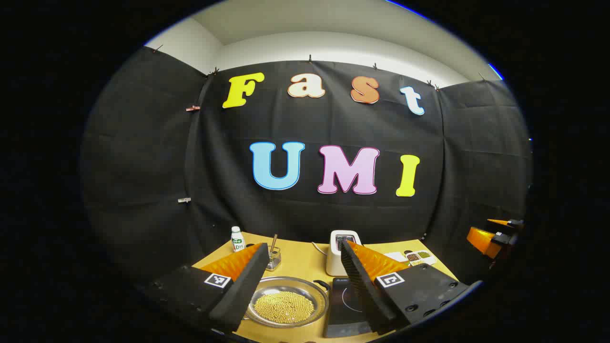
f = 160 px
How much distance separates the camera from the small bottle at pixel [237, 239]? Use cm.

56.8

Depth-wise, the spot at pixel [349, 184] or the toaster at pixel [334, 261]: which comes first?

toaster at pixel [334, 261]

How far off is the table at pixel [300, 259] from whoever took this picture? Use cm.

64.7

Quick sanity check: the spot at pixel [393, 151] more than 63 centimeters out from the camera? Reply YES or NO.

YES.

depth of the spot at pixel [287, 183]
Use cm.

90.0

